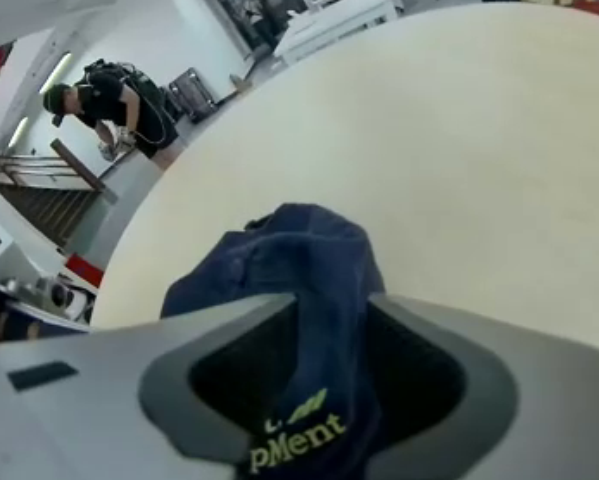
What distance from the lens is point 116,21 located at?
2.78m

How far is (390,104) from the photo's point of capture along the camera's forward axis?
320mm

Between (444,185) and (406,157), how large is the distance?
2.40 inches

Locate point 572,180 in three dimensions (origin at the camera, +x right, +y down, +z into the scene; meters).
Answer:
(0.211, -0.031, 0.139)

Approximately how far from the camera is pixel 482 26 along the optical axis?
300mm

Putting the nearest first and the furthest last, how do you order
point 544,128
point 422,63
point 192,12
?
point 544,128, point 422,63, point 192,12

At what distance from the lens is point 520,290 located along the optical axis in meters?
0.14

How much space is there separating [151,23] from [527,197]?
192.93 inches

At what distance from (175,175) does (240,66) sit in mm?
4952

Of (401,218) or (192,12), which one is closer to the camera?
(401,218)

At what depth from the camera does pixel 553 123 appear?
0.17 meters

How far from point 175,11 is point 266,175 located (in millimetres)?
4438

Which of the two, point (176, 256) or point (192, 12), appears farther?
point (192, 12)

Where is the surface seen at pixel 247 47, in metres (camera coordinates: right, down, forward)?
(-1.242, -4.045, 4.612)

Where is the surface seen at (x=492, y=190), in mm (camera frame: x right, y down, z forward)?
(160, -33, 182)

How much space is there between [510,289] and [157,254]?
0.46 metres

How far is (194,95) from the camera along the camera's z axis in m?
3.83

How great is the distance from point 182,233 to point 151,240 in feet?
0.32

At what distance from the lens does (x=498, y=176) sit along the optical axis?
0.602ft

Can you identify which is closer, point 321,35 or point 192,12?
point 321,35

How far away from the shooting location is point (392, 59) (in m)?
0.39

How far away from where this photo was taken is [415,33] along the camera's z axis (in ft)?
1.34

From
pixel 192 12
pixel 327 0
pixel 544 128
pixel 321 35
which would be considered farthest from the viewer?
pixel 192 12
